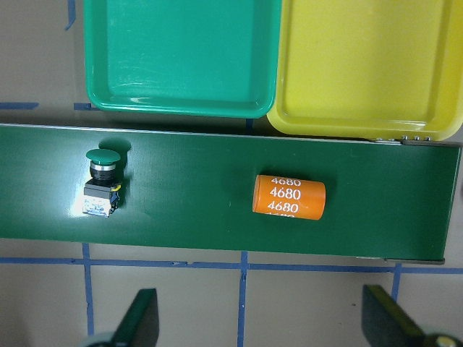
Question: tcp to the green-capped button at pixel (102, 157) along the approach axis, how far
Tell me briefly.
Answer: 25.4 cm ahead.

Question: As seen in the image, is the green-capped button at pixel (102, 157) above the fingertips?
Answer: Yes.

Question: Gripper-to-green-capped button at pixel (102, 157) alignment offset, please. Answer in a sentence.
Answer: Slide 17.1 cm left and 5.0 cm up.

